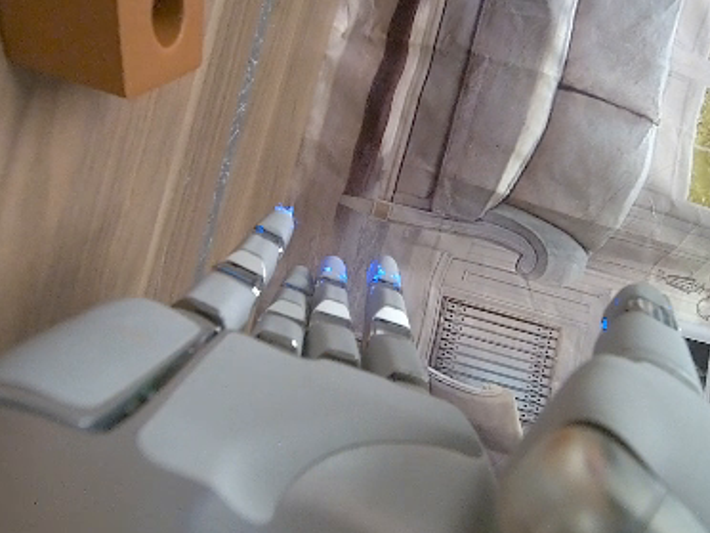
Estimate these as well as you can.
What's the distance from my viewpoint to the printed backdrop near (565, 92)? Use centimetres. The camera is 52.5 cm from the printed backdrop near (565, 92).
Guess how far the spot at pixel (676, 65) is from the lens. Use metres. Looks like 0.545 m.
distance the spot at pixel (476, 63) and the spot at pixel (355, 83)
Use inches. The distance is about 6.3 in.
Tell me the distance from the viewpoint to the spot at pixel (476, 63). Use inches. It's 21.3 in away.
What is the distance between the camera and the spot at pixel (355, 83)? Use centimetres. Depth: 58.0 cm.
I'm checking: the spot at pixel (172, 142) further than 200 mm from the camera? Yes.
